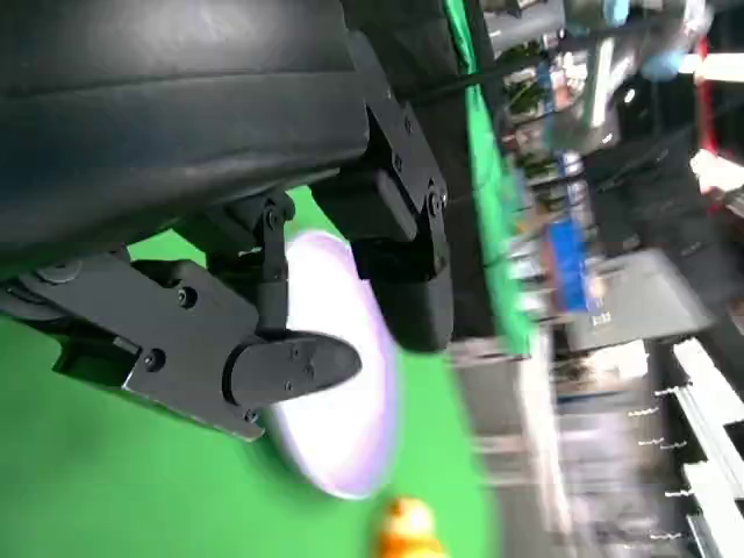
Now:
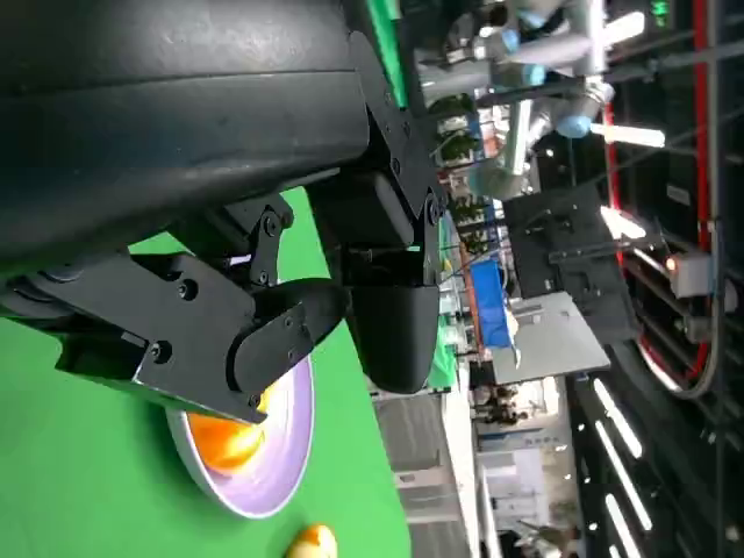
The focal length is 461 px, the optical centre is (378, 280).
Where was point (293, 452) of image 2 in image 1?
[381, 430]
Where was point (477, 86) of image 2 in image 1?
[548, 31]
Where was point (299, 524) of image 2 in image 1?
[387, 498]
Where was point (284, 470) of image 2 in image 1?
[374, 447]
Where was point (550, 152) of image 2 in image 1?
[629, 99]
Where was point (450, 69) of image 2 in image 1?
[519, 14]
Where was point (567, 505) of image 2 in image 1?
[655, 468]
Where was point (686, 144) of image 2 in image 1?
out of view
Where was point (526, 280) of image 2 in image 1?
[607, 239]
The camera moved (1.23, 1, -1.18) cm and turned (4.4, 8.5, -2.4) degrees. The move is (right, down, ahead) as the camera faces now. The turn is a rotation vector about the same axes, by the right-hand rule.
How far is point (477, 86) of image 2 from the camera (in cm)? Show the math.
Match in image 1: (548, 31)
Lens distortion: small
Corrected for the turn = (548, 31) rotated by (-4.4, -8.5, 2.4) degrees = (478, 90)
Shift in y = 90 − 86 = 4 px, too small to triangulate
Estimated depth ≈ 149.2 cm
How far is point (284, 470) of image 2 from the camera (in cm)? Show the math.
Match in image 1: (374, 447)
Lens distortion: small
Corrected for the turn = (374, 447) rotated by (-4.4, -8.5, 2.4) degrees = (296, 489)
Shift in y = 489 − 470 = 19 px
Pixels from centre = 489 − 280 = 209 px
Depth = (focal length × move down − pixels from centre × move ahead) / shift = (461 × 1 − 209 × (-1.18)) / 19 = (461 − (-246.62)) / 19 = 707.62 / 19 = 37.2 cm
